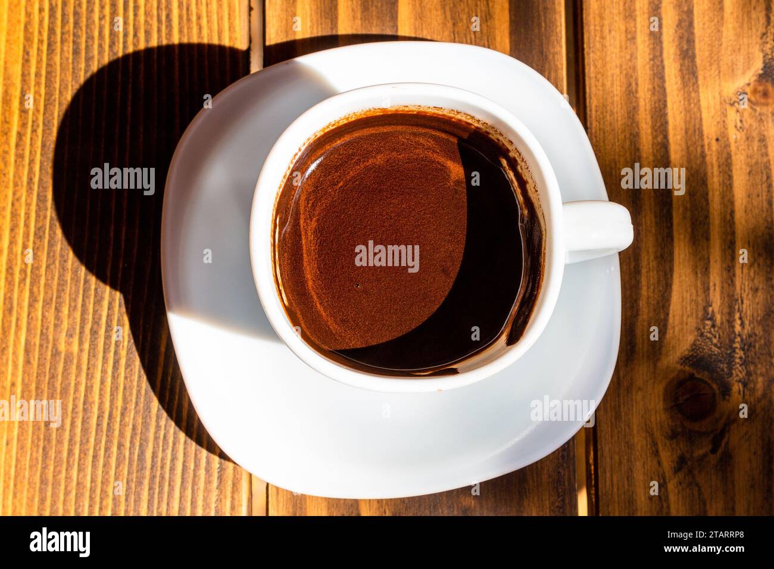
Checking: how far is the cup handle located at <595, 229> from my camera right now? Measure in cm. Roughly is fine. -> 21
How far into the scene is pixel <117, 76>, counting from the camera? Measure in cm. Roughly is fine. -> 26
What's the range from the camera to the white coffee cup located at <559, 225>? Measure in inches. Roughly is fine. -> 8
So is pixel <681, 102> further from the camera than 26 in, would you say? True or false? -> False.
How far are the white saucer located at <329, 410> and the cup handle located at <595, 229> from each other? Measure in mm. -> 104
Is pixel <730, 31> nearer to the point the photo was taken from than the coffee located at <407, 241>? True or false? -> False.
